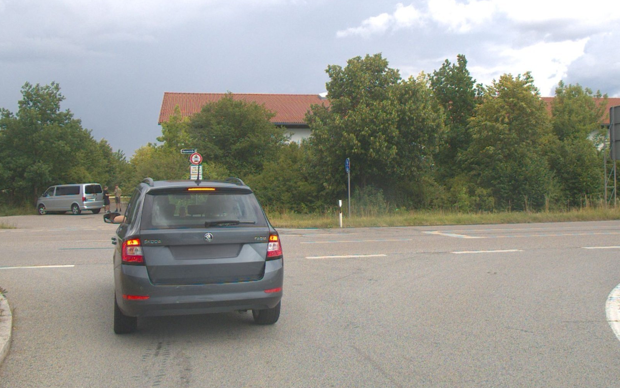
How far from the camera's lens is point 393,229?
21.7 meters

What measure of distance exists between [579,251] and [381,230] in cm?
889

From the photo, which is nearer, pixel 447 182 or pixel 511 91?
pixel 511 91

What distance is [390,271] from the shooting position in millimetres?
10274

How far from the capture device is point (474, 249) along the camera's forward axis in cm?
1300

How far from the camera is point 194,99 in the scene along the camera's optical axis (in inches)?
2234

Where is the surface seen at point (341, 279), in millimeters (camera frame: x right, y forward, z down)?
(488, 9497, 1230)

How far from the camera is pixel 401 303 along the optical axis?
7.60m

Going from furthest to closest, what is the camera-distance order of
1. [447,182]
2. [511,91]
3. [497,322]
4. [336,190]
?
1. [447,182]
2. [511,91]
3. [336,190]
4. [497,322]

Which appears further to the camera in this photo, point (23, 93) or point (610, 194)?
point (23, 93)

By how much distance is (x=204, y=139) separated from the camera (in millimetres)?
38566

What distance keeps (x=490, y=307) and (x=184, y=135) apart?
119 ft

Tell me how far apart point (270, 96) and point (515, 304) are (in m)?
54.7

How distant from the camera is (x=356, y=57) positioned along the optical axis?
3365 cm

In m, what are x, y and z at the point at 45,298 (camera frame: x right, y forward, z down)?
(-3.40, 8.00, 1.27)

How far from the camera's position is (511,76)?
36.1 m

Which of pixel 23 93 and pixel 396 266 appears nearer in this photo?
pixel 396 266

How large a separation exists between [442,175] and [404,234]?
23.4 m

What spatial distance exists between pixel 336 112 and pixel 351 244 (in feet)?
62.3

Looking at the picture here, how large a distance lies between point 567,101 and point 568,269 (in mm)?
32365

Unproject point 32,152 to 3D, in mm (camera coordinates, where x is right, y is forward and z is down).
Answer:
(-20632, 45855, -2901)

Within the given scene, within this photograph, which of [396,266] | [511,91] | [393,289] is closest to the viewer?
[393,289]

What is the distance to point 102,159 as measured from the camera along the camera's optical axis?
7064 cm
